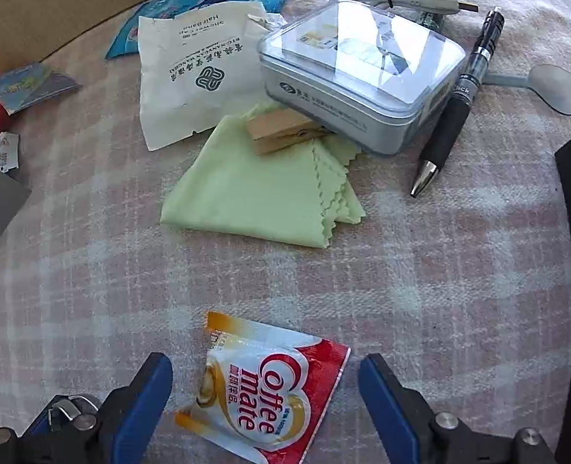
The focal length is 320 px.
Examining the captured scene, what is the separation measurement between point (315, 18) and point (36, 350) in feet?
0.797

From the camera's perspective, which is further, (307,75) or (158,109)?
(158,109)

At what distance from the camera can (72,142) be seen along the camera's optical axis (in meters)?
0.174

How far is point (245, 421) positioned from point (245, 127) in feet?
0.411

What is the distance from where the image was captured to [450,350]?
0.370 ft

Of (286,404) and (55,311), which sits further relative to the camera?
(55,311)

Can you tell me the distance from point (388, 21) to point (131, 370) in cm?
20.5

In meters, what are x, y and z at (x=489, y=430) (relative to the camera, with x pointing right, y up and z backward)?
(0.094, -0.084, -0.101)

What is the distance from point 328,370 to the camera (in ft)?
0.383

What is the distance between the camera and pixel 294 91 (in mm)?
118

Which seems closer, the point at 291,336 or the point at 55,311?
the point at 291,336

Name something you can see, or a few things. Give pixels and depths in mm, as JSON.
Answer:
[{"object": "sachet", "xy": [264, 394], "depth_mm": 113}]

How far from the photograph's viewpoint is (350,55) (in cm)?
10.7

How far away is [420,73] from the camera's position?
0.330 ft

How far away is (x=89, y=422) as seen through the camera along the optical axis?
61mm

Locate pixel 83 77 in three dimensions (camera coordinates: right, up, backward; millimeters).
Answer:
(-148, 124, -187)

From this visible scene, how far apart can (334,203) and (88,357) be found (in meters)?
0.149

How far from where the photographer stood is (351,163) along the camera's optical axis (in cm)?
13.6
